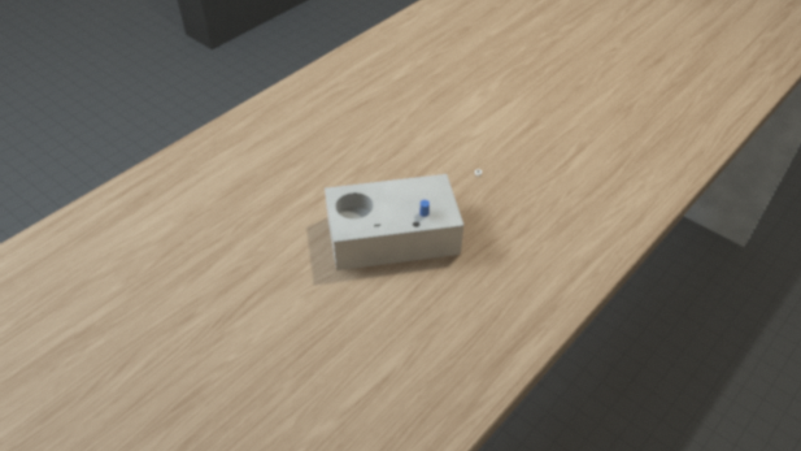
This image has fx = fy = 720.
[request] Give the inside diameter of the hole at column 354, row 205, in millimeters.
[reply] 52 mm
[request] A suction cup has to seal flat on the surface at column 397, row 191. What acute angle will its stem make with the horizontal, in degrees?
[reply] 90°
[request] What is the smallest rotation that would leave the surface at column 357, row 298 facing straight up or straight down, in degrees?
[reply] 0°
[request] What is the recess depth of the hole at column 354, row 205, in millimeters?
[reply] 27 mm
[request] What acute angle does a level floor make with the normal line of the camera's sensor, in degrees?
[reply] 45°
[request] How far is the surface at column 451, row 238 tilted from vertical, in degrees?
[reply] 0°
